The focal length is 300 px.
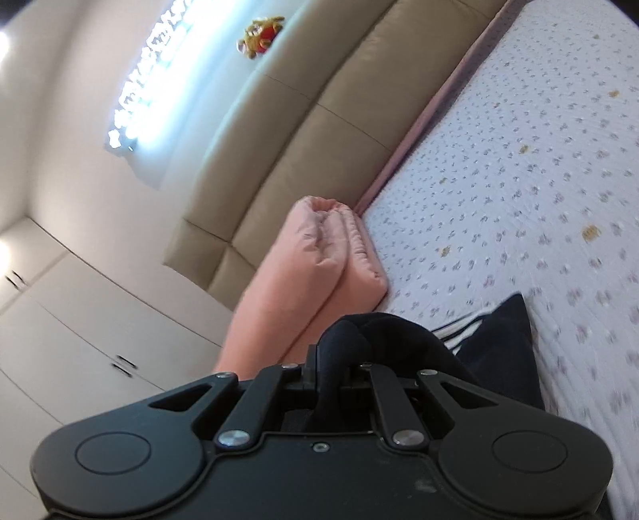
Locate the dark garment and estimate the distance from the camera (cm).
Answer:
(495, 336), 25.2 cm

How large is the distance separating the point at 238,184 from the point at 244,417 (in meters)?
1.093

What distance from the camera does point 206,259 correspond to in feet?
3.888

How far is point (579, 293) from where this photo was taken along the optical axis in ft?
0.680

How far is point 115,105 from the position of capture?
106.8 cm

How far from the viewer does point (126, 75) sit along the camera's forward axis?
99.7 cm

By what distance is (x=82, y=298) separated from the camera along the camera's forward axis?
1.345 metres

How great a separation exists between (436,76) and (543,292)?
88.1 centimetres

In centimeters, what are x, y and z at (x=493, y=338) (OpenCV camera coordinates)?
(16.2, 5.1, 25.4)

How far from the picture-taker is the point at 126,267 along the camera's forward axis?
1.520 metres

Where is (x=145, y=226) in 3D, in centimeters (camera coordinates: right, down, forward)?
(-90.3, -29.6, 139.4)

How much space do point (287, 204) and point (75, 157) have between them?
1321 mm

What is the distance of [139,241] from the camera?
143.9 centimetres

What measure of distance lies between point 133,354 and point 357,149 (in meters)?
1.408

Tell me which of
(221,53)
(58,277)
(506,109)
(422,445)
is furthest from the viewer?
(58,277)

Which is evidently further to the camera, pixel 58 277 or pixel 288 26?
pixel 58 277

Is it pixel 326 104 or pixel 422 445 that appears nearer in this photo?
pixel 422 445

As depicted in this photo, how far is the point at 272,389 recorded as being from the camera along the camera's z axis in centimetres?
8.2
